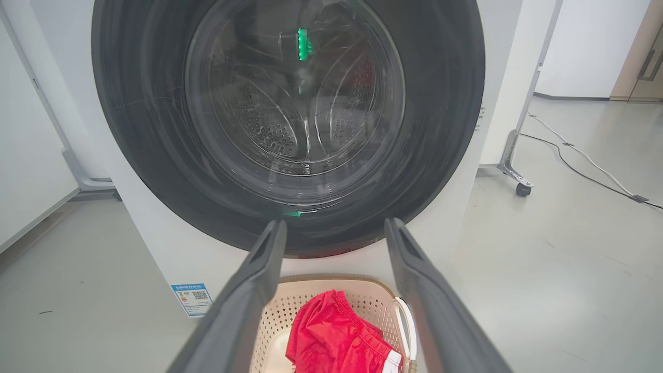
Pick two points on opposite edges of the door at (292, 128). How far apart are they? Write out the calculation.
Real size ≈ 44.6 cm
Opposite edges: (110, 128), (474, 128)
Apparent size = 474 − 110 = 364 px
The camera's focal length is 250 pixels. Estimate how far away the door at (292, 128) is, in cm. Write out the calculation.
Depth = focal length × real size / apparent size = 250 × 44.6 / 364 = 30.6 cm
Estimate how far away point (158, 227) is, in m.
0.413
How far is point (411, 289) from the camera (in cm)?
7.6
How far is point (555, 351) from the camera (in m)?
0.488
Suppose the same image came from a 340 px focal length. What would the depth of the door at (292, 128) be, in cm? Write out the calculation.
Depth = focal length × real size / apparent size = 340 × 44.6 / 364 = 41.7 cm
